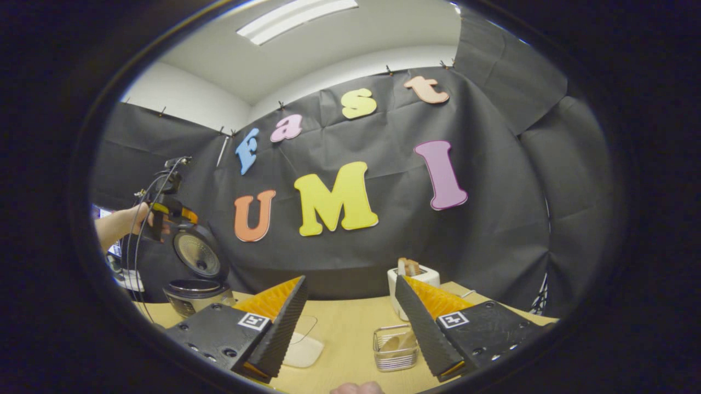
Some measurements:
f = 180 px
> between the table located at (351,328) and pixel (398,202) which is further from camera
Pixel (398,202).
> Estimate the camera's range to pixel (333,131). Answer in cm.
88.4 centimetres.
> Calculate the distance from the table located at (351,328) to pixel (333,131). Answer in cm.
101.0 centimetres.
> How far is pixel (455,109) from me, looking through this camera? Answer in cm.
63.3 centimetres.
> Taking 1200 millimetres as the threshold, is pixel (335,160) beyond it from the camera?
No.
